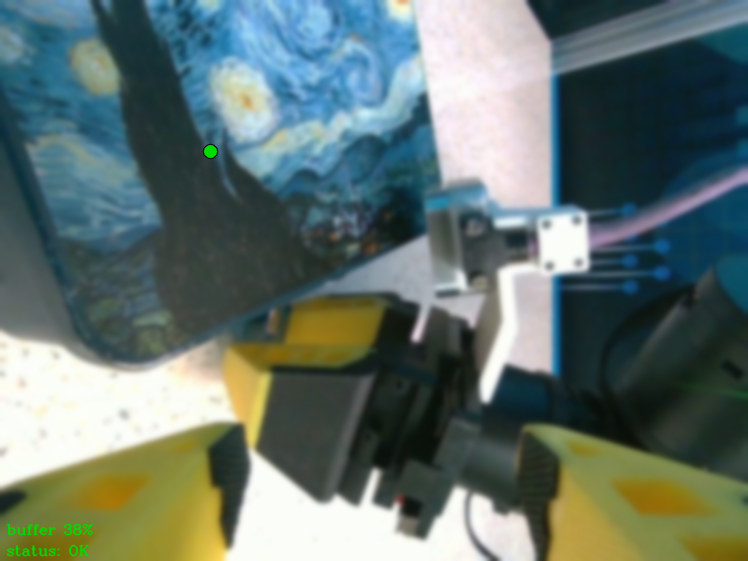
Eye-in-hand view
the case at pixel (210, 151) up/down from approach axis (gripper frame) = Up by 48 millimetres
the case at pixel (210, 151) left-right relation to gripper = Left
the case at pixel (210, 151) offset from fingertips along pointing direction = 55 millimetres
